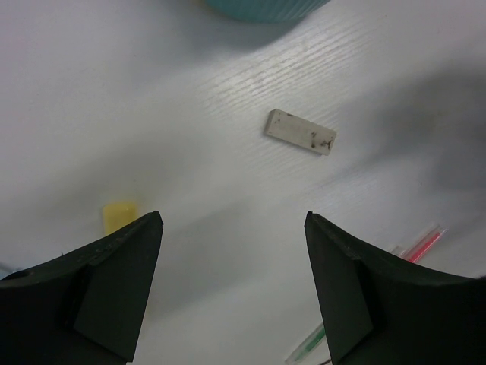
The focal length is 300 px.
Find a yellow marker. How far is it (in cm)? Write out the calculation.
Position in the image: (119, 216)
Endpoints: (103, 222), (136, 204)
Size in pixels = sqrt((136 - 103)^2 + (222 - 204)^2) = 38 px
True size ≈ 2.7 cm
Depth = focal length * true size / size in pixels = 300 * 2.7 / 38 = 21.3 cm
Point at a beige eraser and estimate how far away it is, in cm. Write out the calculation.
Position in the image: (301, 131)
Endpoints: (267, 120), (332, 144)
Size in pixels = sqrt((332 - 267)^2 + (144 - 120)^2) = 69 px
True size ≈ 5.7 cm
Depth = focal length * true size / size in pixels = 300 * 5.7 / 69 = 24.8 cm
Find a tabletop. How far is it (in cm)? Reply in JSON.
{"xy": [83, 84], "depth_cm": 21.1}
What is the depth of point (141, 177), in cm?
22.9
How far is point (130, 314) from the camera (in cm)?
11.1
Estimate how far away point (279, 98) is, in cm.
23.4
